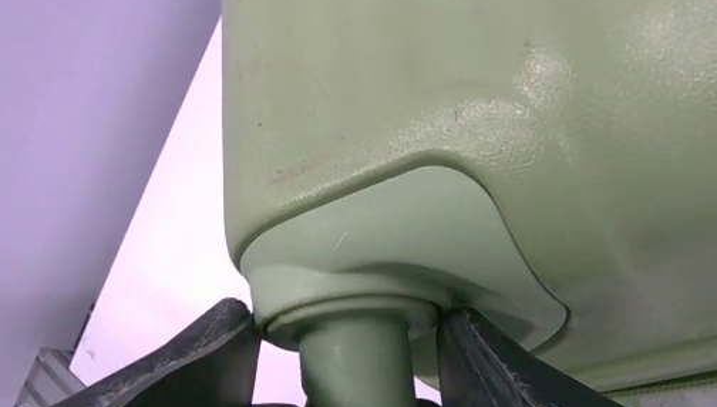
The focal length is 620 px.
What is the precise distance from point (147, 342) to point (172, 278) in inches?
2.41

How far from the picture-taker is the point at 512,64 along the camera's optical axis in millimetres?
118

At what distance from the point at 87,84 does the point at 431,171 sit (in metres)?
0.593

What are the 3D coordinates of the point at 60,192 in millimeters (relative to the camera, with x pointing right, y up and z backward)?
(-304, 11, -630)

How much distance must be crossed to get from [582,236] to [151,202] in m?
0.566

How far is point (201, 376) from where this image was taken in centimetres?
9.8

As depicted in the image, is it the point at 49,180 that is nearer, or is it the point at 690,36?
the point at 690,36

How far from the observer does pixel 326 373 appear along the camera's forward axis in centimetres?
12.8

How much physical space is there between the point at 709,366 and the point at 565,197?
0.072 meters

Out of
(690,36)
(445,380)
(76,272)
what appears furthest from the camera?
(76,272)

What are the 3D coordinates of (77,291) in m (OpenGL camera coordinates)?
(-0.304, -0.095, -0.663)

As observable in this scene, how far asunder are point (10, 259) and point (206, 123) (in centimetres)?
23.9

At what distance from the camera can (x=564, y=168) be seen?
0.112 m

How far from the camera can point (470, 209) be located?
11.8cm

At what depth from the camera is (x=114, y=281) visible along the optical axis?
616 mm

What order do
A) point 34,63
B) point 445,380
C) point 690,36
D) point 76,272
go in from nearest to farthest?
point 690,36 → point 445,380 → point 34,63 → point 76,272

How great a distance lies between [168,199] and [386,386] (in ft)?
1.697

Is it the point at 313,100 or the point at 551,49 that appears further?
the point at 313,100

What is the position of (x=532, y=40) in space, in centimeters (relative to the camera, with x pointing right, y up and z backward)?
(3.3, 3.0, -11.7)

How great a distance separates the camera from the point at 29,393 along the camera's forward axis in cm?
64.1

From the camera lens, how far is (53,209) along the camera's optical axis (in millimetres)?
627

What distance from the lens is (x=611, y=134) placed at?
4.29 inches

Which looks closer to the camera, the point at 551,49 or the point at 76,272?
the point at 551,49
